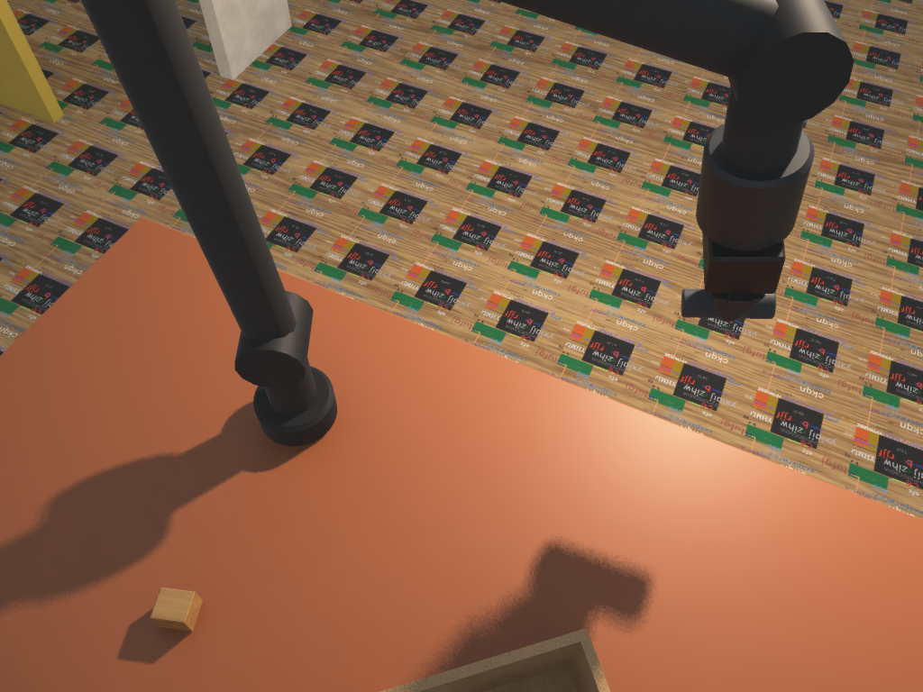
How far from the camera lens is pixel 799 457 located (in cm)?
152.5

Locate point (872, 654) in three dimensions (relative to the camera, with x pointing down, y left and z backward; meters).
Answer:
(0.249, -0.332, -0.605)

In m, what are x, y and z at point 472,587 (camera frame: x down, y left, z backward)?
(0.203, -0.010, -0.632)

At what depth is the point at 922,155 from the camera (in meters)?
2.078

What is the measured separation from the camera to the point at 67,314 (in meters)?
0.794

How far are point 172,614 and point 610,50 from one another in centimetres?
220.5

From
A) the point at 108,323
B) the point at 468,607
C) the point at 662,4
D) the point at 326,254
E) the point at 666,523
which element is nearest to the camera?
the point at 662,4

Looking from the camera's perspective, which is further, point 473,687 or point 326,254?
point 326,254

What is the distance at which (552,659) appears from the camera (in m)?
0.557

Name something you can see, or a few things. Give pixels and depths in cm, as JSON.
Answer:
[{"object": "block", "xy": [176, 609], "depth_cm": 59.4}]

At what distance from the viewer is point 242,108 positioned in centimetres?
215.4

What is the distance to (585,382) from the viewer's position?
5.325 feet

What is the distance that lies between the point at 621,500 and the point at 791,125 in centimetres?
37.1

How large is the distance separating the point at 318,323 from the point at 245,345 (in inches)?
7.86

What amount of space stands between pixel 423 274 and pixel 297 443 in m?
1.131

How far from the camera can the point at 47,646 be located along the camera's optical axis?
23.59 inches

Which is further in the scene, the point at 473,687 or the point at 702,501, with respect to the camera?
the point at 702,501

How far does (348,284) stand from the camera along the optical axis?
5.825 feet
